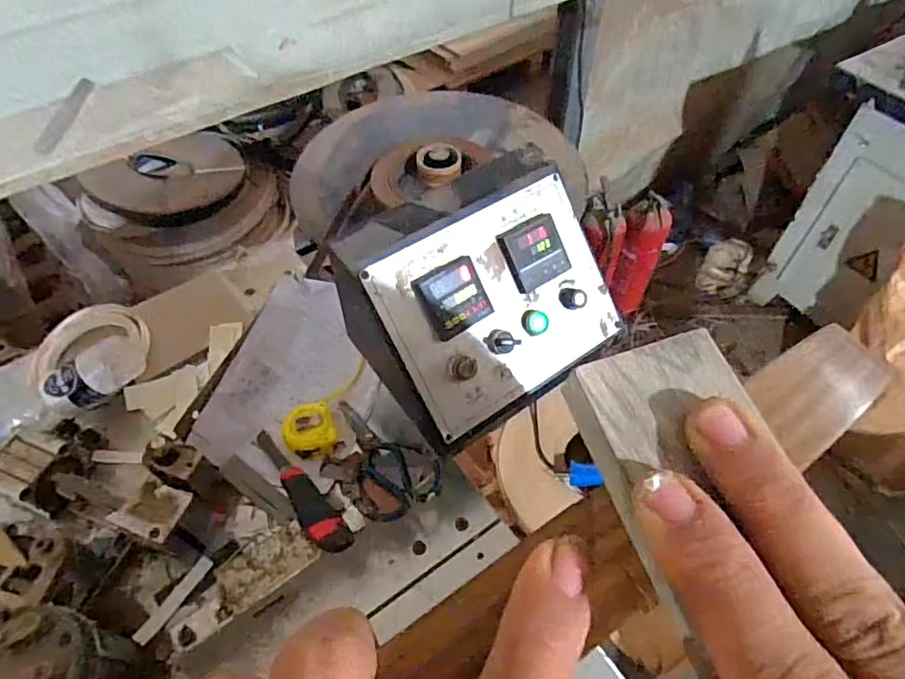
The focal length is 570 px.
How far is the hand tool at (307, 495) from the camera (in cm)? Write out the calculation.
Opposite edges: (262, 432), (341, 551)
Real size across the line of sight: about 18.0 cm
Size in pixels = sqrt((341 - 262)^2 + (551 - 432)^2) = 143 px
Distance from the camera = focal length * real size / size in pixels = 570 * 18.0 / 143 = 71.7 cm
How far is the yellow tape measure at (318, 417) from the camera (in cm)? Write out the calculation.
Opposite edges: (280, 430), (366, 366)
Real size across the line of sight: about 15.0 cm
Size in pixels = sqrt((366 - 280)^2 + (430 - 366)^2) = 107 px
Distance from the camera = focal length * real size / size in pixels = 570 * 15.0 / 107 = 79.9 cm
